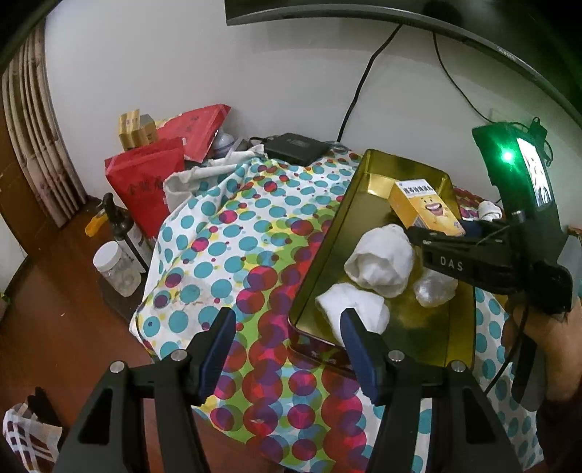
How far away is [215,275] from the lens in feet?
0.790

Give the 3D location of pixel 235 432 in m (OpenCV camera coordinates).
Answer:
(-0.042, 0.147, 0.134)

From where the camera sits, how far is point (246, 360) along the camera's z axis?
0.178m

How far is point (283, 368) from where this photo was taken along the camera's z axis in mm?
173

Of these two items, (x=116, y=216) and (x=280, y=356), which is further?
(x=116, y=216)

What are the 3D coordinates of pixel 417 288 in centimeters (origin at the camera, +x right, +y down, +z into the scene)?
(12.2, 3.5, 18.4)

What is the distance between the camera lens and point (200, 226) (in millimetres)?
315

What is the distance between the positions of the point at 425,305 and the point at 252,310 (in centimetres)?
16.7

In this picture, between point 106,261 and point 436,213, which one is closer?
point 436,213

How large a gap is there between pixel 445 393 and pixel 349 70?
1.570 feet

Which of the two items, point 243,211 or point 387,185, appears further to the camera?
point 387,185

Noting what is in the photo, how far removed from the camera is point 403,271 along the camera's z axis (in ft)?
0.599

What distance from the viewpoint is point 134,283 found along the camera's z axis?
0.401 meters

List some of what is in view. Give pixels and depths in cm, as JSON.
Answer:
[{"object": "dark bottle", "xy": [121, 226], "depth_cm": 34.1}, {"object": "jar", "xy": [116, 269], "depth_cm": 34.2}]

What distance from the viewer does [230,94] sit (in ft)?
1.445

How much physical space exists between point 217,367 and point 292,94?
0.501 m

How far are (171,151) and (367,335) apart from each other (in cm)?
37.8

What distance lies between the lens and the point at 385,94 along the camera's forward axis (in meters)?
0.320
